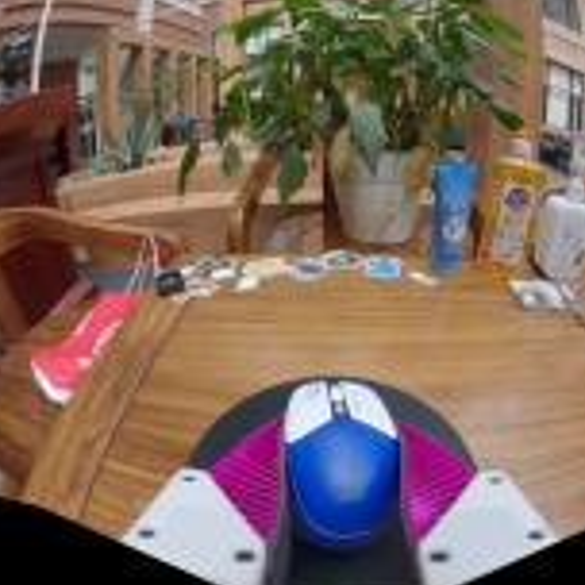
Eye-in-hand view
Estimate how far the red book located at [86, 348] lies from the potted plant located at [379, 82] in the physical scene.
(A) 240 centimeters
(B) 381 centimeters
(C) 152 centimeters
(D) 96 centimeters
D
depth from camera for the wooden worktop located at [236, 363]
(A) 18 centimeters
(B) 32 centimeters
B
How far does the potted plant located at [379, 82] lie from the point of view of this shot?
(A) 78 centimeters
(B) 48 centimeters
A
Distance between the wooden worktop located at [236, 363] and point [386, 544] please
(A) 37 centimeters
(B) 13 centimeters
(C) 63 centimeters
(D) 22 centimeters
D
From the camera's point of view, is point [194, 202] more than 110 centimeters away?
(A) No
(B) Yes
B
